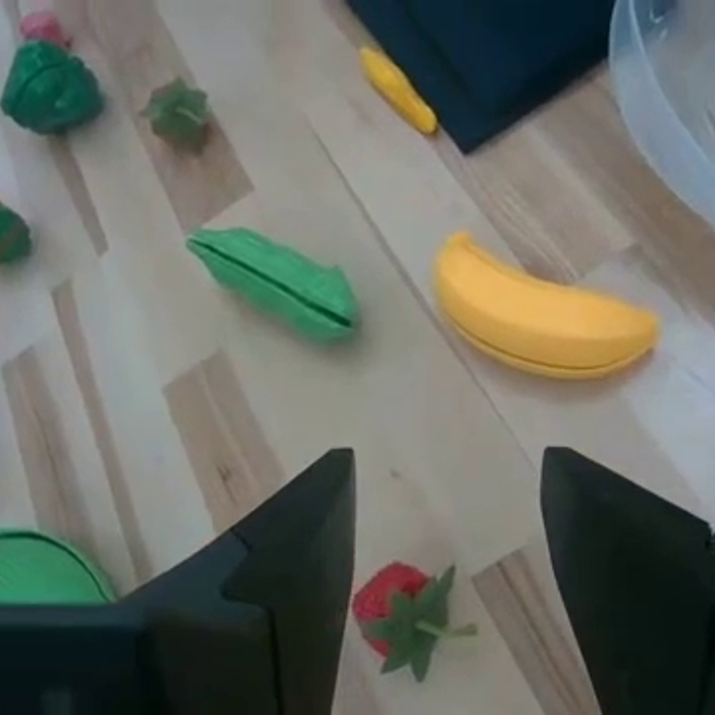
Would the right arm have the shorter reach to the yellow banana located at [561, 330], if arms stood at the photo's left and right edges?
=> yes
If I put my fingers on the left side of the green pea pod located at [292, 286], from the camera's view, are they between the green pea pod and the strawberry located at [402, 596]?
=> no
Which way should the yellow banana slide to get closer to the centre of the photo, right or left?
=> left
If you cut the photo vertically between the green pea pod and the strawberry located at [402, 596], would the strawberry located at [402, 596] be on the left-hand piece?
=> no
